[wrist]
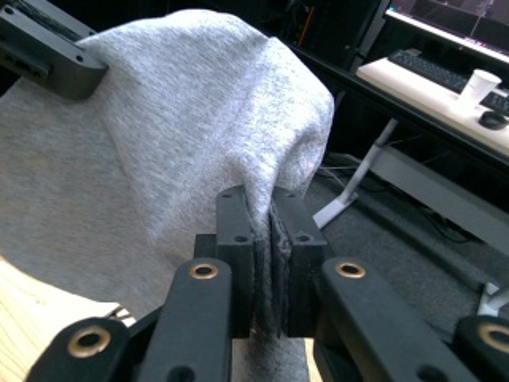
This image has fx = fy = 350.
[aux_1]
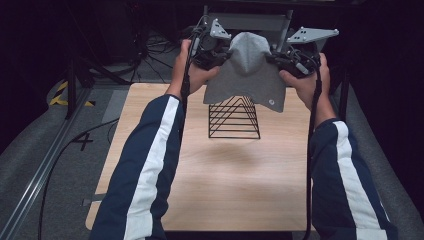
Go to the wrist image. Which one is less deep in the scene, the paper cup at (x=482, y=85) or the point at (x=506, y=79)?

Pretty sure it's the paper cup at (x=482, y=85).

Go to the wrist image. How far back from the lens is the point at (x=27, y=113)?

Close to 16 centimetres.

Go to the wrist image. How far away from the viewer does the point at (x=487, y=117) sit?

Roughly 99 centimetres.

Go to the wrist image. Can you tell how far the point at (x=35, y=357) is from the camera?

34 centimetres.

